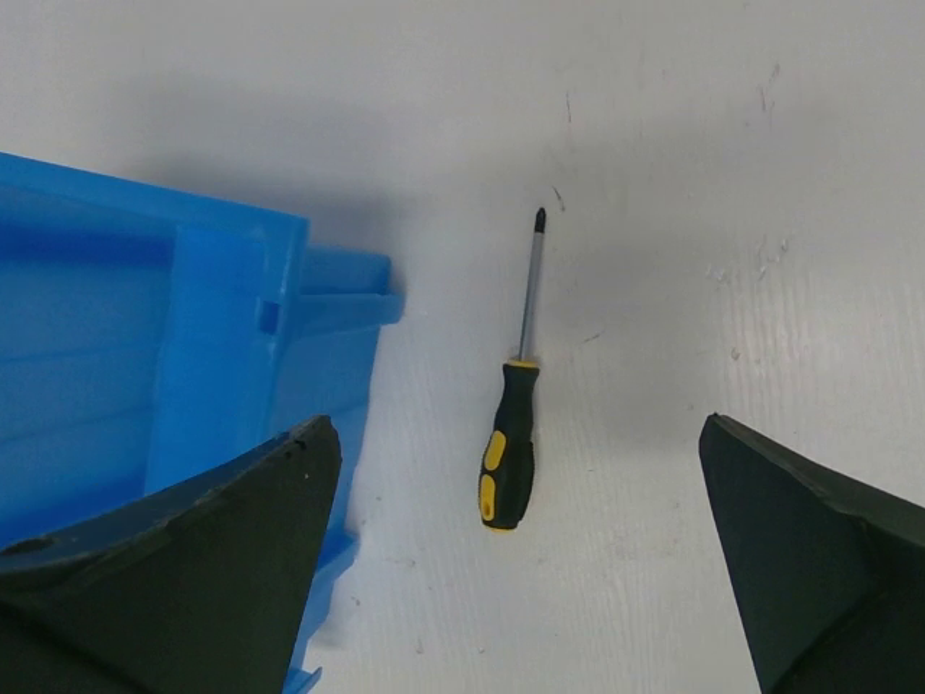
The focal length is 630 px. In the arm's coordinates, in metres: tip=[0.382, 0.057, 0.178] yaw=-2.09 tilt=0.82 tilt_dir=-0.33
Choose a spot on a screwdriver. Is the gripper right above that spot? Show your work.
Screwdriver: pixel (506, 470)
Going straight down, the gripper lands at: (593, 364)
Error right in the image: about -0.039 m
Error up in the image: about -0.049 m
Image right, in the arm's axes = (cos(yaw), sin(yaw)) = (cos(-2.09), sin(-2.09)) = (-0.496, -0.868)
Image up, in the arm's axes = (-sin(yaw), cos(yaw)) = (0.868, -0.496)
Move = error right * image right + error up * image up = -0.039 * (-0.496, -0.868) + (-0.049) * (0.868, -0.496) = (-0.023, 0.058) m
Target = tip + move = (0.382, 0.057) + (-0.023, 0.058) = (0.359, 0.115) m
Distance to move = sqrt((-0.023)^2 + 0.058^2) = 0.062 m
Lined up (within 0.02 m)? 0.062 >= 0.02, so no
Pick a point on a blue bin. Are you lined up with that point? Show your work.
Blue bin: pixel (149, 326)
Going straight down, the gripper lands at: (593, 364)
Error right in the image: about -0.240 m
Error up in the image: about 0.019 m
Image right, in the arm's axes = (cos(yaw), sin(yaw)) = (cos(-2.09), sin(-2.09)) = (-0.496, -0.868)
Image up, in the arm's axes = (-sin(yaw), cos(yaw)) = (0.868, -0.496)
Move = error right * image right + error up * image up = -0.240 * (-0.496, -0.868) + 0.019 * (0.868, -0.496) = (0.136, 0.199) m
Target = tip + move = (0.382, 0.057) + (0.136, 0.199) = (0.518, 0.256) m
Distance to move = sqrt(0.136^2 + 0.199^2) = 0.241 m
Lined up (within 0.02 m)? 0.241 >= 0.02, so no
